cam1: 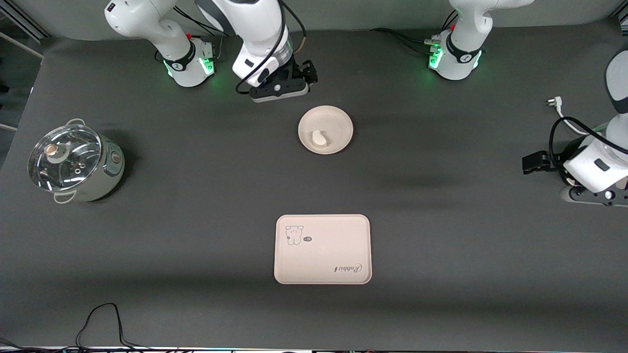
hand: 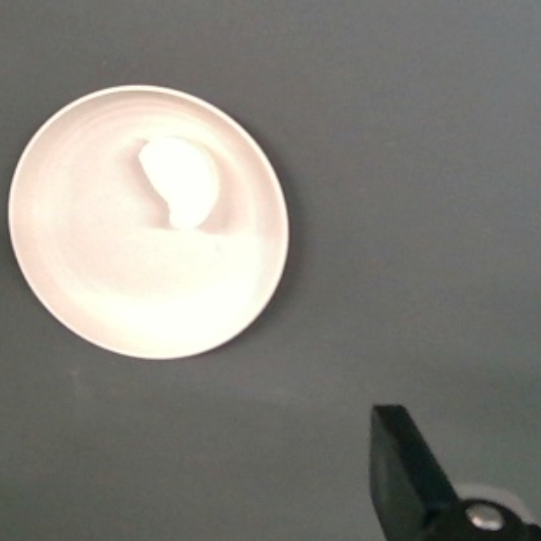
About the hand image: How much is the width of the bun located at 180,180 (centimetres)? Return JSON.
{"result_cm": 4.5}

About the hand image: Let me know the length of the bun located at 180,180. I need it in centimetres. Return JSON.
{"result_cm": 6.3}

